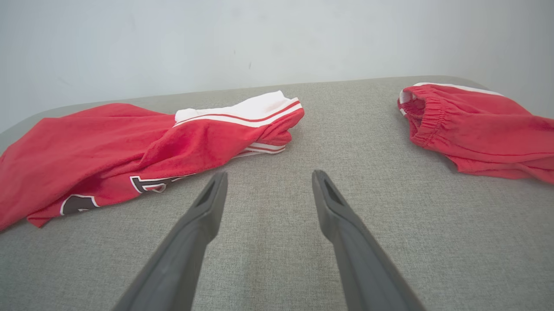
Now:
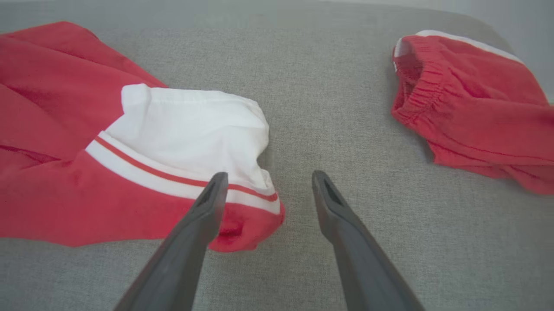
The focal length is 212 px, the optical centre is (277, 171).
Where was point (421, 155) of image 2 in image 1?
[446, 168]
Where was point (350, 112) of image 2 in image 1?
[376, 145]
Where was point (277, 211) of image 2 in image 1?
hidden
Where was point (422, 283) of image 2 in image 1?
[486, 271]
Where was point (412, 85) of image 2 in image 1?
[420, 119]
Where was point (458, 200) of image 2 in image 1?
[491, 198]
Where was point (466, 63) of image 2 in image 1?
[458, 98]
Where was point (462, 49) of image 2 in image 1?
[451, 91]
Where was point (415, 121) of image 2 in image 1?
[432, 140]
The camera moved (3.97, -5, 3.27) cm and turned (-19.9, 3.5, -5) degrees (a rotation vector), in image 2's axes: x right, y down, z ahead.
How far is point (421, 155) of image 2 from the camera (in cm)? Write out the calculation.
Same point in image 1: (446, 168)
Lens distortion: small
With the camera's turn undone = (446, 168) rotated by (19.9, -3.5, 5) degrees = (437, 108)
Shift in y = 108 - 155 = -47 px
Pixels from centre = 108 - 171 = -63 px
Depth = (focal length * move down - pixels from centre * move ahead) / shift = (212 * (-5) - (-63) * 3.27) / (-47) = (-1060 - (-206.01)) / (-47) = -853.99 / (-47) = 18.2 cm
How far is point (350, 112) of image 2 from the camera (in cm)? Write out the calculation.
Same point in image 1: (376, 145)
Lens distortion: small
With the camera's turn undone = (376, 145) rotated by (19.9, -3.5, 5) degrees = (375, 75)
Shift in y = 75 - 112 = -37 px
Pixels from centre = 75 - 171 = -96 px
Depth = (focal length * move down - pixels from centre * move ahead) / shift = (212 * (-5) - (-96) * 3.27) / (-37) = (-1060 - (-313.92)) / (-37) = -746.08 / (-37) = 20.2 cm
